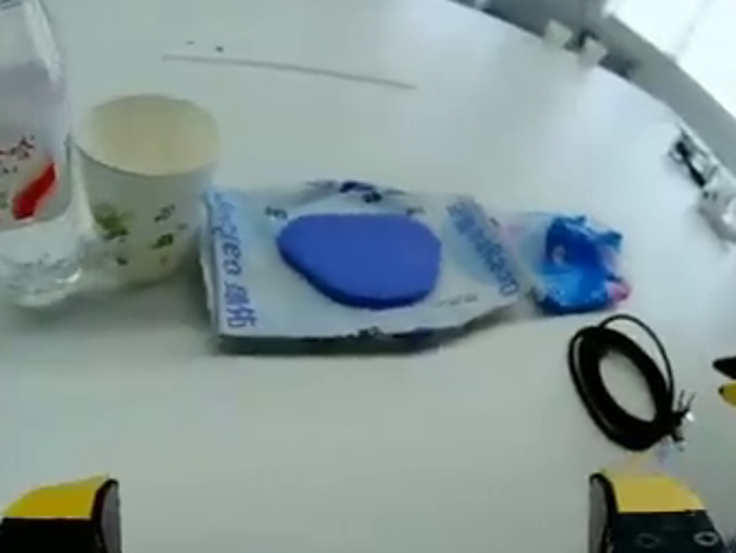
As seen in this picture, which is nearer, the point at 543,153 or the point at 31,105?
the point at 31,105

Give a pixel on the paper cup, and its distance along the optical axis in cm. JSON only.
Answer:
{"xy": [144, 186], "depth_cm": 17.4}

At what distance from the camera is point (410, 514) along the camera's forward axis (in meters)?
0.200

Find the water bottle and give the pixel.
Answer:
(11,123)

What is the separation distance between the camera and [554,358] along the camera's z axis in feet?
1.005

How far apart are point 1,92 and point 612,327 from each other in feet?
1.416

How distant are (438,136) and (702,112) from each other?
2.315 meters

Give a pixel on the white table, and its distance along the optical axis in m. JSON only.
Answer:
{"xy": [319, 469], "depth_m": 0.200}

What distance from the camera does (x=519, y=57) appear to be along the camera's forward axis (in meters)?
0.857

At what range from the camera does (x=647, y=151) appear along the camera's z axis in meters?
0.813

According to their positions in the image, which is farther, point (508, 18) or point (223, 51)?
point (508, 18)

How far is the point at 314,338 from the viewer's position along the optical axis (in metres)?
0.233

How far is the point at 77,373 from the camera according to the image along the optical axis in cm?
18.3

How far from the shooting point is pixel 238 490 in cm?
18.0

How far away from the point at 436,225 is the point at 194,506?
246 mm

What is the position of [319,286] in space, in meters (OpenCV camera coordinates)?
(-0.028, 0.006, 0.261)

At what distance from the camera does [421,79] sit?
1.795 ft

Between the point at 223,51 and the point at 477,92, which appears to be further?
the point at 477,92

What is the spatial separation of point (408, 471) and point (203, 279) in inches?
5.88

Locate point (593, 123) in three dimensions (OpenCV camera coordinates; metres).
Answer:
(0.418, -0.283, 0.748)
